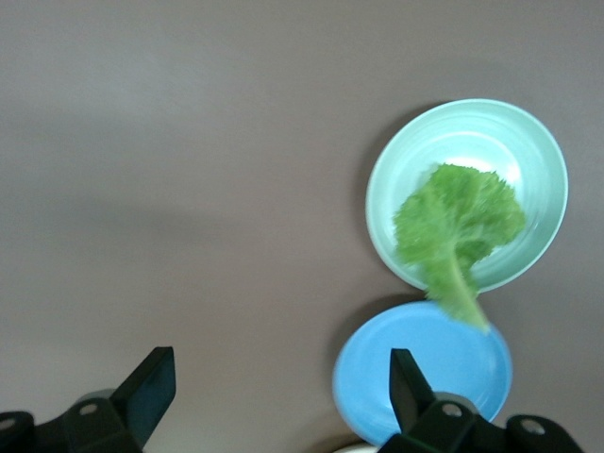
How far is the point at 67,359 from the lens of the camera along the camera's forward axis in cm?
45.4

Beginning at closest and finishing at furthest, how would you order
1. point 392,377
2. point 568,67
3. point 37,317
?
point 392,377 → point 568,67 → point 37,317

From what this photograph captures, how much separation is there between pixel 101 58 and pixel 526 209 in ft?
1.527

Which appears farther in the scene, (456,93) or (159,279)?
(159,279)

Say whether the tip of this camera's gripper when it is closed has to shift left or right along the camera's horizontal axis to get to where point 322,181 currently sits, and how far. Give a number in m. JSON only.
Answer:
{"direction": "right", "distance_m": 0.029}

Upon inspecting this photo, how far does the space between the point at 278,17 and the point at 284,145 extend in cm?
12.3

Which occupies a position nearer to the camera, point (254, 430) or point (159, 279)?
point (159, 279)

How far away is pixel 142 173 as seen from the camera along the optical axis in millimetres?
395

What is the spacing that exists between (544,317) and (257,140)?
38.2 centimetres

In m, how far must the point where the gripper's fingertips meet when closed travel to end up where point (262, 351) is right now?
0.292

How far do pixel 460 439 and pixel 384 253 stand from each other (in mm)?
299

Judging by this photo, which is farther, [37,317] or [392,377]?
[37,317]

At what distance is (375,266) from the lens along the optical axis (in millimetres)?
412

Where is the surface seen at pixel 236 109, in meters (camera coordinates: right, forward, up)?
(-0.071, 0.376, 0.125)

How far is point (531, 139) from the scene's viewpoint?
1.183ft

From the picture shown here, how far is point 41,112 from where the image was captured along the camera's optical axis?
38.2cm

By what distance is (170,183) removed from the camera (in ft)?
1.301

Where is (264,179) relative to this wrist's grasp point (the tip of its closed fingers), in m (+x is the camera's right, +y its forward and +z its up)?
(-0.033, 0.228, 0.117)

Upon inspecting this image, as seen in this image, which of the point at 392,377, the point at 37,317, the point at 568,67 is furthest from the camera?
the point at 37,317

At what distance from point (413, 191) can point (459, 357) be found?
204 mm

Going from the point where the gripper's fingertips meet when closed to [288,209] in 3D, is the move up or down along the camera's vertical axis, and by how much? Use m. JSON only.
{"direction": "up", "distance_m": 0.086}

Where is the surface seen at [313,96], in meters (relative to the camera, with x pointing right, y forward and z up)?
(0.009, 0.371, 0.136)

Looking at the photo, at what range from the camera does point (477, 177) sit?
36.3 cm

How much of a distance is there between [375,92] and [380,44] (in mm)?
44

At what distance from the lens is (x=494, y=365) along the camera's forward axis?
417 mm

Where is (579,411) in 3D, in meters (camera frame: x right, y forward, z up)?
(0.335, 0.443, -0.220)

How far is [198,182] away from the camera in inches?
15.57
